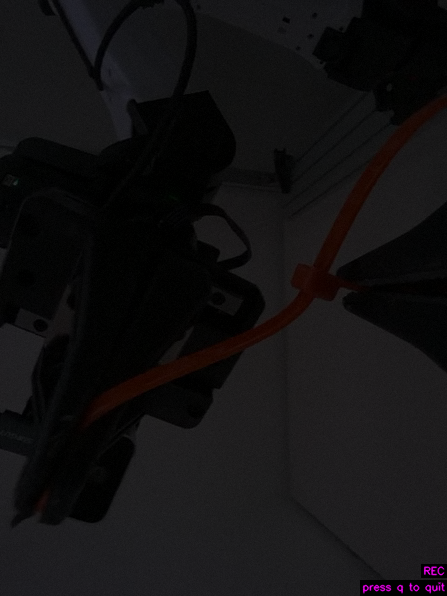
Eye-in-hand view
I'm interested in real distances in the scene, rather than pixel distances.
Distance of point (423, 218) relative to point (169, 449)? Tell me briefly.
Looks like 0.682m.
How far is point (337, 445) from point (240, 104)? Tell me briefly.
Straight line: 0.850m.
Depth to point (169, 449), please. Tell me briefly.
Around 0.810m.
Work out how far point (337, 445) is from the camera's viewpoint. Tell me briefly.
About 0.698m from the camera.
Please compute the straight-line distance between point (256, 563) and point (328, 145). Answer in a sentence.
It comes to 0.776m.
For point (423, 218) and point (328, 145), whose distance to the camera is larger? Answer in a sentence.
Point (328, 145) is deeper.
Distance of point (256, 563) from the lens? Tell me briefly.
About 0.640m.
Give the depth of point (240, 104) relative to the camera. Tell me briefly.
Depth: 0.956m.
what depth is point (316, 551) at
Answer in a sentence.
I'd say 0.668m.
